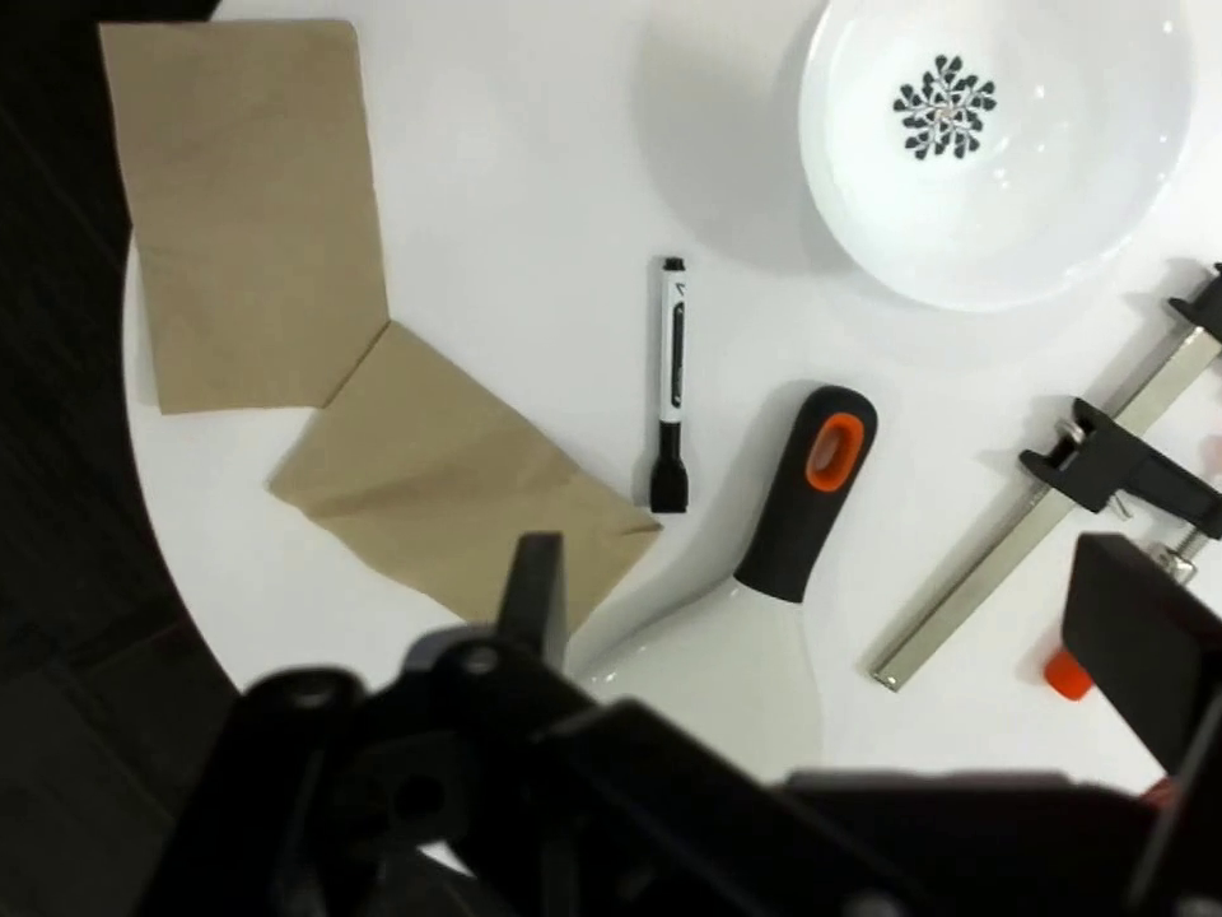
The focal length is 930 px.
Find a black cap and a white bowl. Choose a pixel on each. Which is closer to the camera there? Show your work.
Black cap: pixel (670, 482), depth ~ 45.4 cm
White bowl: pixel (1025, 191), depth ~ 41.2 cm
Compare the depths: 41.2 < 45.4
Answer: white bowl
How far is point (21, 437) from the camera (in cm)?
110.6
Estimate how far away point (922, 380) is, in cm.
45.1
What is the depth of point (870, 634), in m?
0.496
